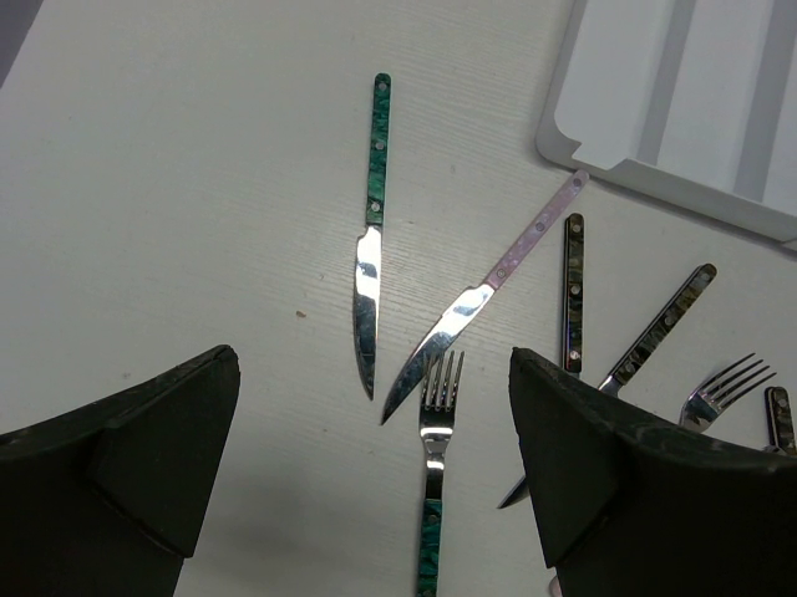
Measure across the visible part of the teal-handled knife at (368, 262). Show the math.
Actual size ≈ 22.3 cm
Edges: (361, 380), (380, 73)
Size in pixels = sqrt((380 - 361)^2 + (380 - 73)^2) = 308 px
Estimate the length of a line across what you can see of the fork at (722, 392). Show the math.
Actual size ≈ 2.3 cm
Edges: (711, 378), (731, 403)
Size in pixels = sqrt((731 - 711)^2 + (403 - 378)^2) = 32 px
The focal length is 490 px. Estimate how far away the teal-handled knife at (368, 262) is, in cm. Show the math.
Depth = focal length * actual size / size in pixels = 490 * 22.3 / 308 = 35.5 cm
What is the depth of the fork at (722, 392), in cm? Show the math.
Depth = focal length * actual size / size in pixels = 490 * 2.3 / 32 = 35.2 cm
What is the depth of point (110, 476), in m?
0.083
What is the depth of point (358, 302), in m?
0.337
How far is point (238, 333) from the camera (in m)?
0.330
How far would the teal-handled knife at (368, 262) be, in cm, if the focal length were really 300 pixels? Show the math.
Depth = focal length * actual size / size in pixels = 300 * 22.3 / 308 = 21.7 cm
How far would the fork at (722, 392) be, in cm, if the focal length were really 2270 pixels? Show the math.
Depth = focal length * actual size / size in pixels = 2270 * 2.3 / 32 = 163.2 cm
